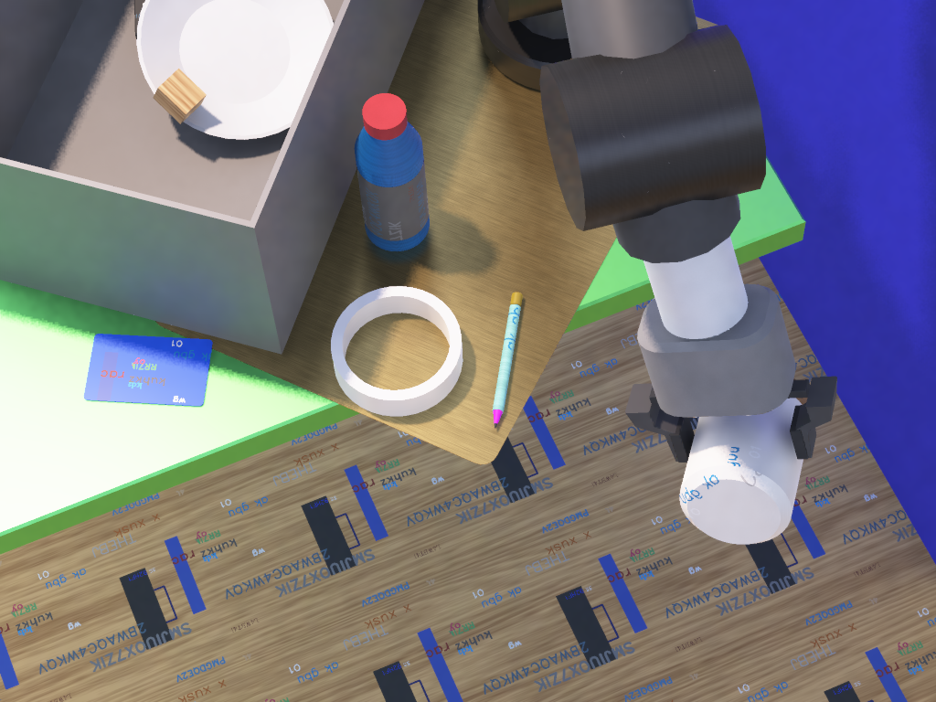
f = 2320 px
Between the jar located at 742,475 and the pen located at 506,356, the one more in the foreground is the jar.
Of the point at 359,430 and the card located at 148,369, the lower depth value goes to the card located at 148,369.
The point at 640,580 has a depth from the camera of 2.53 m.
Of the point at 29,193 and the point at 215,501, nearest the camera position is the point at 29,193.
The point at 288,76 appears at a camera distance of 1.75 m.
